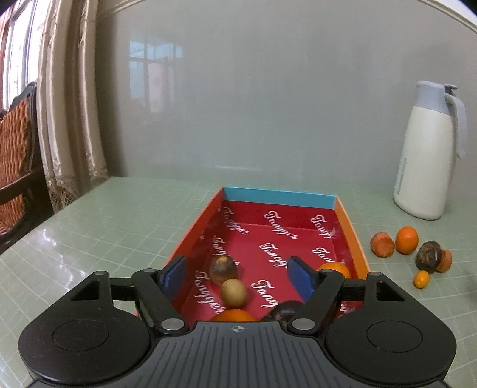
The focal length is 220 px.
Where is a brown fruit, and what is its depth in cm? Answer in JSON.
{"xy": [222, 270], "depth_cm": 21.4}
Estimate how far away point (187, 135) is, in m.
0.518
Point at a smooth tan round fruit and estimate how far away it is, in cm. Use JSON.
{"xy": [232, 290], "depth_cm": 18.7}
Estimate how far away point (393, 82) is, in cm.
34.1
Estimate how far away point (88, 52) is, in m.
0.396
